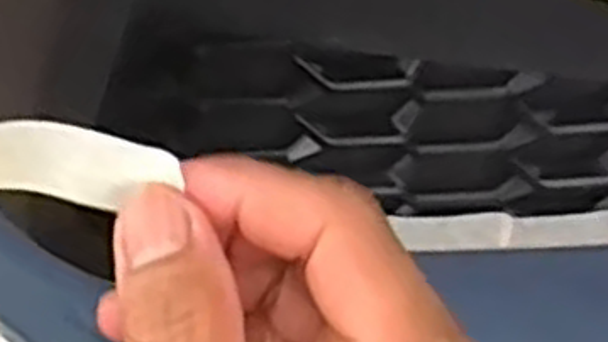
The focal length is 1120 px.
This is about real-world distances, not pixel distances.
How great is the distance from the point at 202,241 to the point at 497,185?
0.22m

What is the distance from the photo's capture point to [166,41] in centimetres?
37.0

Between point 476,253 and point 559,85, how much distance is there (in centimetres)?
7.7

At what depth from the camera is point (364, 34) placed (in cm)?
32.8

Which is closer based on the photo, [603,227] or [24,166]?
[24,166]

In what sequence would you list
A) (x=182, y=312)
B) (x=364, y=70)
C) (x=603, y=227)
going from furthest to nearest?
(x=603, y=227) > (x=364, y=70) > (x=182, y=312)

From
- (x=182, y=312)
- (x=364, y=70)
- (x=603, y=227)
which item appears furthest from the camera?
(x=603, y=227)

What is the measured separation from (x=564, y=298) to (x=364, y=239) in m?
0.24

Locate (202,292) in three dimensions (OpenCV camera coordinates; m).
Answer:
(-0.020, 0.024, 0.222)

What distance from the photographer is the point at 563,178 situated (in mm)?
421

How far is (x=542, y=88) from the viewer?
40.3 cm

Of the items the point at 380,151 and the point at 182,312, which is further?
the point at 380,151

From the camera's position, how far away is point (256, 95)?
0.39 meters

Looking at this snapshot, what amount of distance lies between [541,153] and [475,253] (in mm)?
49

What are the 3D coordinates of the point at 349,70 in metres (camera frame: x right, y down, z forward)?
(0.016, -0.035, 0.384)

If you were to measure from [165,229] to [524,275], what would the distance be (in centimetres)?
24.1

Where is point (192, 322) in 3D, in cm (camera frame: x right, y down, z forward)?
(-2.2, 2.9, 21.9)

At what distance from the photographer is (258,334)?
0.28 metres

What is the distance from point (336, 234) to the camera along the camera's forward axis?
0.23 meters

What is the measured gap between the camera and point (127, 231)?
0.771ft

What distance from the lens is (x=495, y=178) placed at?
0.43 m

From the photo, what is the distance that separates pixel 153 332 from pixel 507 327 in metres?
0.25

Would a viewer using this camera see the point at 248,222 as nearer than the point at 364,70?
Yes
